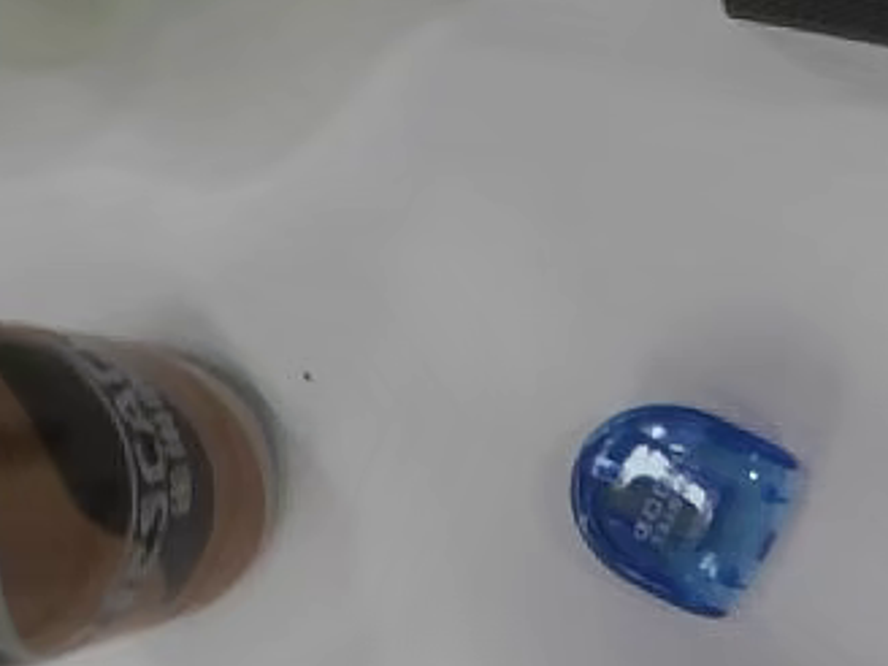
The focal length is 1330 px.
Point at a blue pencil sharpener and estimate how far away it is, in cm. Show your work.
Position in the image: (680, 496)
Endpoints: (580, 451), (771, 547)
Span in the image = sqrt((771 - 580)^2 + (547 - 451)^2) = 214 px
Physical span ≈ 4.1 cm
Depth = focal length * physical span / span in the image = 1330 * 4.1 / 214 = 25.5 cm
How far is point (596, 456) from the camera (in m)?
0.253
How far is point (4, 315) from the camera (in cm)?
29.9
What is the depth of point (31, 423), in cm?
19.9
